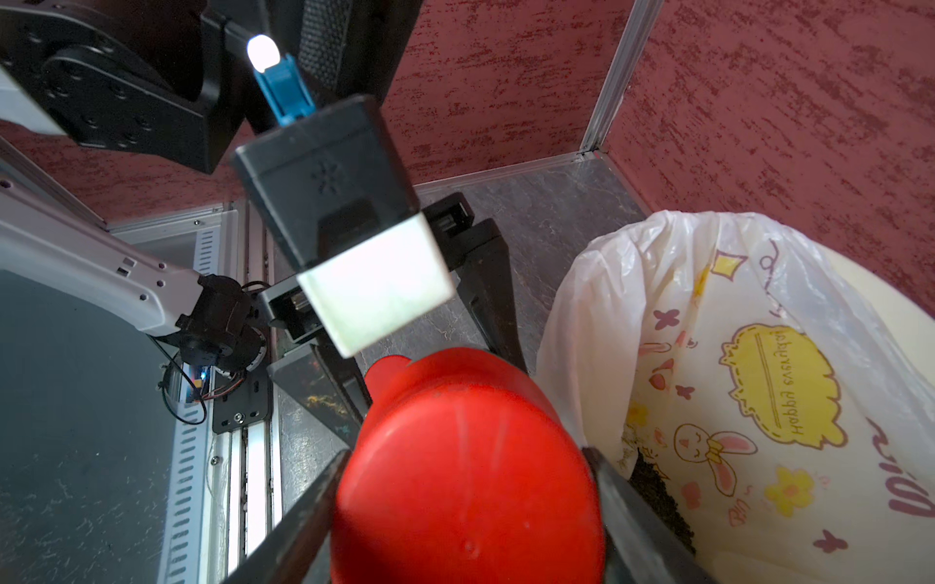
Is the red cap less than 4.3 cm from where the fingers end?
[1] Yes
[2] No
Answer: [1]
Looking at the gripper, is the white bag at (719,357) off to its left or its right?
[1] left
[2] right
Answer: [2]
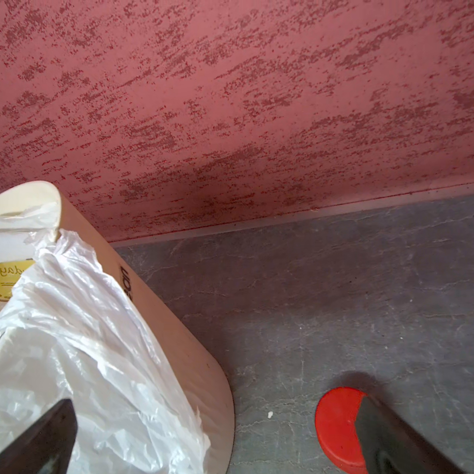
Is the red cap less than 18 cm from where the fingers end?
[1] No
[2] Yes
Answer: [1]
